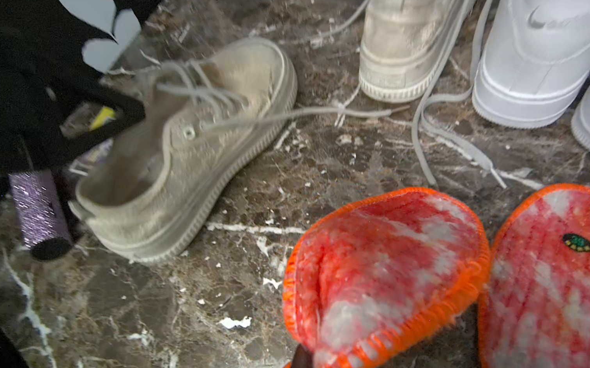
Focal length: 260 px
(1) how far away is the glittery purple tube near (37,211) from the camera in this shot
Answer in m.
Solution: around 0.347 m
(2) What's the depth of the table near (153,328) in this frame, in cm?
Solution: around 25.5 cm
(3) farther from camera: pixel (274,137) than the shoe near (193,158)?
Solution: yes
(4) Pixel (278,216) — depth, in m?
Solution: around 0.261 m
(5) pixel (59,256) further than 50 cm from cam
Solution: no
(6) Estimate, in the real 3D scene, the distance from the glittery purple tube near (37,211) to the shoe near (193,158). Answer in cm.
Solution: around 25.2 cm
